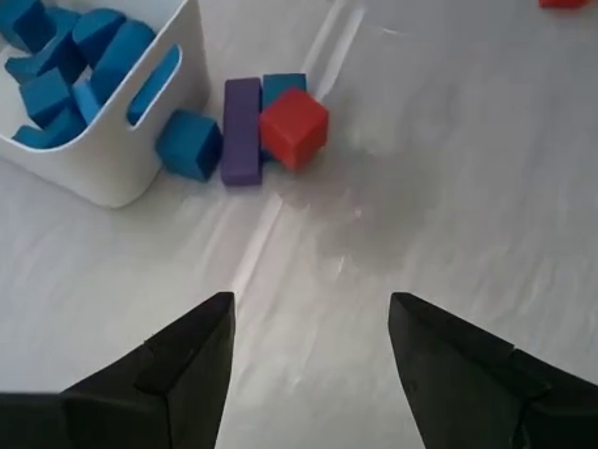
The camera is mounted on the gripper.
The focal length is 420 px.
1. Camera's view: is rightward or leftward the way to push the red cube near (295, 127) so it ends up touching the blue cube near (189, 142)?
leftward
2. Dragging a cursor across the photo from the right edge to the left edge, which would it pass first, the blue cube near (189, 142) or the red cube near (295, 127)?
the red cube
